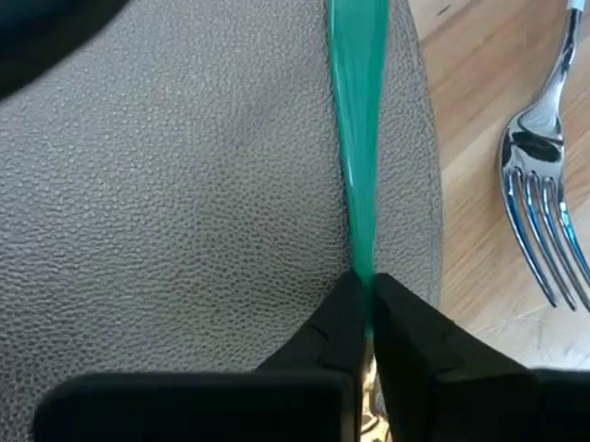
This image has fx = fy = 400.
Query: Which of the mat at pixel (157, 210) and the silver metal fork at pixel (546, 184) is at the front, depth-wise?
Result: the mat
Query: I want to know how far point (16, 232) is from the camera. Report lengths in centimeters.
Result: 9.4 cm
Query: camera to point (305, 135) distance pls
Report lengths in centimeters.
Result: 10.5 cm
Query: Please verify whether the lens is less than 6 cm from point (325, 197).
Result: no
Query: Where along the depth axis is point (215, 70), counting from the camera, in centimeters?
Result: 10.0 cm
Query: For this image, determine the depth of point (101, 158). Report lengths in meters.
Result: 0.097 m
